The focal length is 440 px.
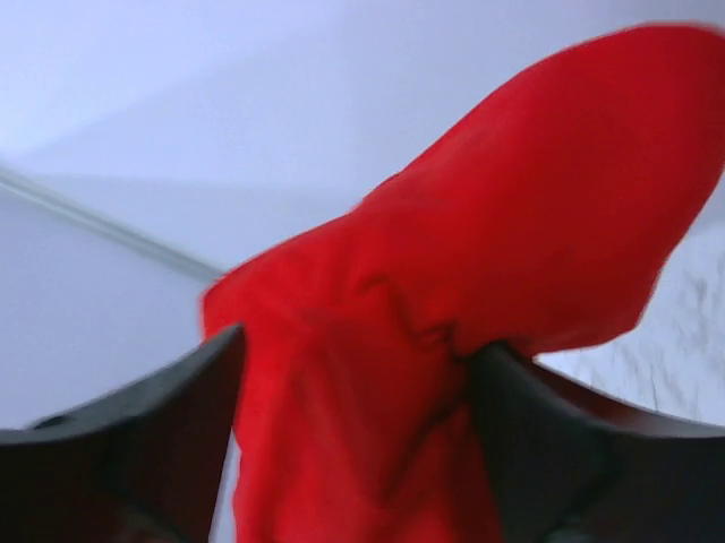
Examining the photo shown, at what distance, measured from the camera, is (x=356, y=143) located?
1.842ft

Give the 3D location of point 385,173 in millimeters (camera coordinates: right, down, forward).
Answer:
(34, -133, 594)

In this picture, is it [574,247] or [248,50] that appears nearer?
[574,247]

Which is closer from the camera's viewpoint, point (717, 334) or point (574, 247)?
point (574, 247)

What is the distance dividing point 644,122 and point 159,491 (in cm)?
13.7

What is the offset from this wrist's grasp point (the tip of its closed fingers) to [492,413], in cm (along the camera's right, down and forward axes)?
(3.6, 1.6, -3.4)

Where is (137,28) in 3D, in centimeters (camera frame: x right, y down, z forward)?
(-24.9, -27.3, 49.0)

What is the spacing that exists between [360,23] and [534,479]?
0.446 m

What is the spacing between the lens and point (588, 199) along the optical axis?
11.1 centimetres

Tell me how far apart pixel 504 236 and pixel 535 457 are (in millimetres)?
52

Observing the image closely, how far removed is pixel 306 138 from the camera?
1.881 ft

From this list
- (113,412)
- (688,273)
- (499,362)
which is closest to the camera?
(113,412)

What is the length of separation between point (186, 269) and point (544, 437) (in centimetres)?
90.8

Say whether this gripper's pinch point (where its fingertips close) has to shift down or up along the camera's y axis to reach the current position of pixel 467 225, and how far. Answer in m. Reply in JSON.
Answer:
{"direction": "up", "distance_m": 0.033}

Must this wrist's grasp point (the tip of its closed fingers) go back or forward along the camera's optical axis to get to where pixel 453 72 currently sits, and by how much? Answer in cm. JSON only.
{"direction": "forward", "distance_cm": 30.3}

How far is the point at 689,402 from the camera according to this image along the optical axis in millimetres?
482

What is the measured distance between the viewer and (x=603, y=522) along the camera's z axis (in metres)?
0.067

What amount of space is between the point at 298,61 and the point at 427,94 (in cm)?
14.5

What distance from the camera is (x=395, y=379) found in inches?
4.40

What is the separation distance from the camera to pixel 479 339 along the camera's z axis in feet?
0.381

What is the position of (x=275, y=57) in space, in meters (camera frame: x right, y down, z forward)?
(-0.093, -0.236, 0.481)

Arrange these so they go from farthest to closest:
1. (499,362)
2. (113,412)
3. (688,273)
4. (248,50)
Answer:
(688,273) > (248,50) > (499,362) > (113,412)

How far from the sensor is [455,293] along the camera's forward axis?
11.2 centimetres

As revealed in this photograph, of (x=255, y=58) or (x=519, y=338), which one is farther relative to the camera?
(x=255, y=58)

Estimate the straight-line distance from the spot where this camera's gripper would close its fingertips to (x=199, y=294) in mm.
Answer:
825

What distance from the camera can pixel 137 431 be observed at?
7.5 cm

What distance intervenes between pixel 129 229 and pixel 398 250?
898 millimetres
